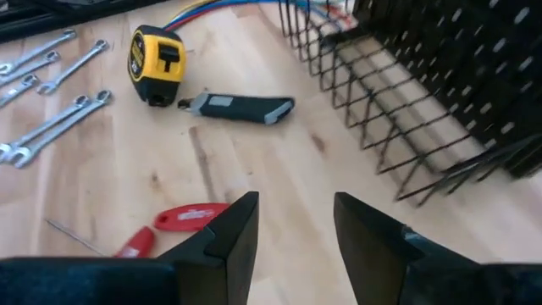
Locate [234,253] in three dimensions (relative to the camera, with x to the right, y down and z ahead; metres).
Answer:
(-0.009, 0.023, 0.063)

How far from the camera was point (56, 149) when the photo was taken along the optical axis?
0.335 meters

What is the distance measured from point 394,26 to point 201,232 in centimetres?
35.7

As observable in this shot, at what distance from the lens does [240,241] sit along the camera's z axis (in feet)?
0.228

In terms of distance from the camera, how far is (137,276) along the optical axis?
0.035 meters

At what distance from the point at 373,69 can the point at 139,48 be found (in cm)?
30.1

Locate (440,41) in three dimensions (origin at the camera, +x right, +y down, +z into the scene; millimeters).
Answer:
(170, -113, 274)

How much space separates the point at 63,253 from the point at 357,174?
1.003 ft

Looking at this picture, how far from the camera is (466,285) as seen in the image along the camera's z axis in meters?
0.044

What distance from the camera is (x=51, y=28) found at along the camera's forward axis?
478 mm

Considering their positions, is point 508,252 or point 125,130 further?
point 125,130

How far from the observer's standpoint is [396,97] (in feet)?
1.128

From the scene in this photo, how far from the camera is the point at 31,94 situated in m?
0.392

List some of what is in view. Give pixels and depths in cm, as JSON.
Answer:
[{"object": "tape measure", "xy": [159, 52], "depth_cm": 31.6}, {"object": "black-handled knife", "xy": [241, 107], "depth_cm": 32.9}]

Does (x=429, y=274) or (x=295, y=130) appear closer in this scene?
(x=429, y=274)

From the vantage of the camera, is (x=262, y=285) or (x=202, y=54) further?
(x=202, y=54)

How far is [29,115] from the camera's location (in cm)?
36.9

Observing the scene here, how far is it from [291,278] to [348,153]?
14.6 cm
